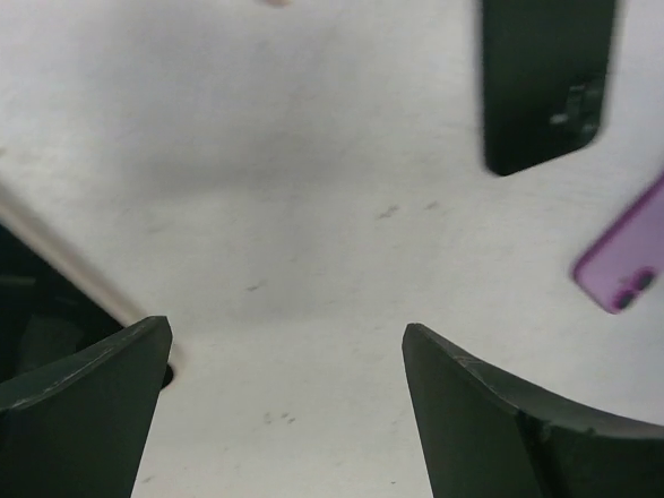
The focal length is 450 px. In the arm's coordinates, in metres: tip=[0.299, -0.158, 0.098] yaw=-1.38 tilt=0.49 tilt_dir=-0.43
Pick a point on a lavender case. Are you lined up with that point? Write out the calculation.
Lavender case: at (620, 266)
Going straight down, the gripper lands at: (241, 234)
Offset right in the picture ≈ 0.253 m
Offset up in the picture ≈ -0.047 m
Picture right, in the arm's axes = (cos(yaw), sin(yaw)) = (cos(-1.38), sin(-1.38)) = (0.190, -0.982)
Picture up, in the arm's axes = (-sin(yaw), cos(yaw)) = (0.982, 0.190)
Move = offset right × picture right + offset up × picture up = 0.253 × (0.190, -0.982) + (-0.047) × (0.982, 0.190) = (0.002, -0.257) m
Goal = tip + move = (0.299, -0.158) + (0.002, -0.257) = (0.301, -0.415) m
Distance to move = √(0.002² + (-0.257)²) = 0.257 m
Lined up (within 0.02 m)? 0.257 ≥ 0.02, so no
